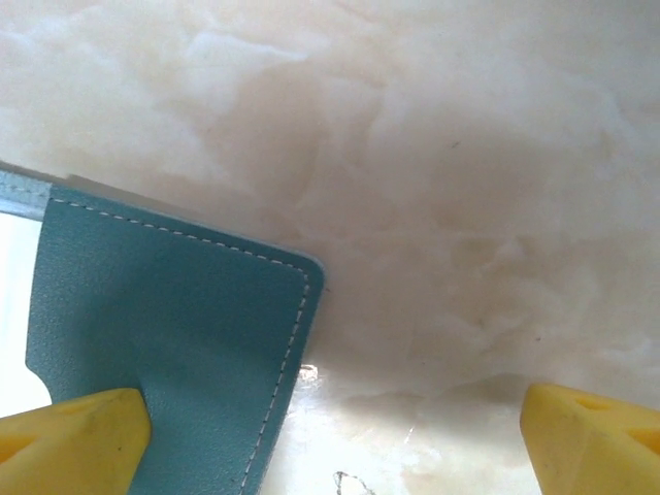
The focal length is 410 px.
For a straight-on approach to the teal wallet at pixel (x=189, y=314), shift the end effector 31 millimetres to the left and 22 millimetres up.
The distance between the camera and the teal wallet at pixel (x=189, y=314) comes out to 87 millimetres.
